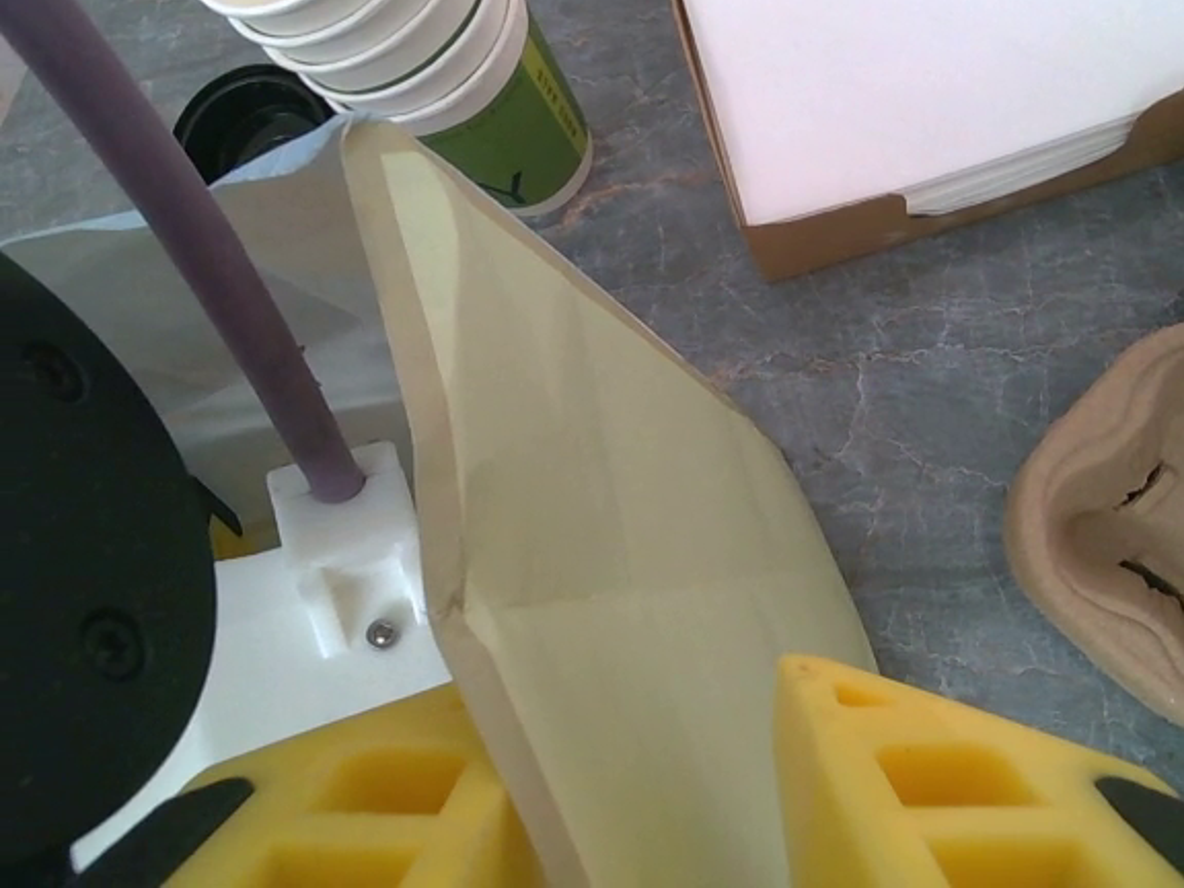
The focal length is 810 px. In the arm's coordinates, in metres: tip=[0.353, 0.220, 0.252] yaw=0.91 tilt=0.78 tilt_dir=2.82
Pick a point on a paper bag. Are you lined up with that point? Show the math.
Paper bag: at (556, 564)
Where the gripper would land if it went straight down: (669, 690)
Offset right in the picture ≈ -0.007 m
Offset up in the picture ≈ 0.014 m
Picture right, in the arm's axes = (cos(yaw), sin(yaw)) = (cos(0.91), sin(0.91)) = (0.614, 0.790)
Picture up, in the arm's axes = (-sin(yaw), cos(yaw)) = (-0.790, 0.614)
Move = offset right × picture right + offset up × picture up = -0.007 × (0.614, 0.790) + 0.014 × (-0.790, 0.614) = (-0.015, 0.003) m
Target = tip + move = (0.353, 0.220) + (-0.015, 0.003) = (0.338, 0.223) m
Length of the move = √((-0.015)² + 0.003²) = 0.015 m
Lined up (within 0.02 m)? 0.015 < 0.02, so yes
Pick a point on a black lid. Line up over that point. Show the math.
Black lid: at (253, 107)
Where the gripper would land if it went straight down: (669, 690)
Offset right in the picture ≈ -0.266 m
Offset up in the picture ≈ 0.247 m
Picture right, in the arm's axes = (cos(yaw), sin(yaw)) = (cos(0.91), sin(0.91)) = (0.614, 0.790)
Picture up, in the arm's axes = (-sin(yaw), cos(yaw)) = (-0.790, 0.614)
Move = offset right × picture right + offset up × picture up = -0.266 × (0.614, 0.790) + 0.247 × (-0.790, 0.614) = (-0.358, -0.058) m
Target = tip + move = (0.353, 0.220) + (-0.358, -0.058) = (-0.005, 0.162) m
Length of the move = √((-0.358)² + (-0.058)²) = 0.363 m
Lined up to begin with (within 0.02 m)? 0.363 ≥ 0.02, so no
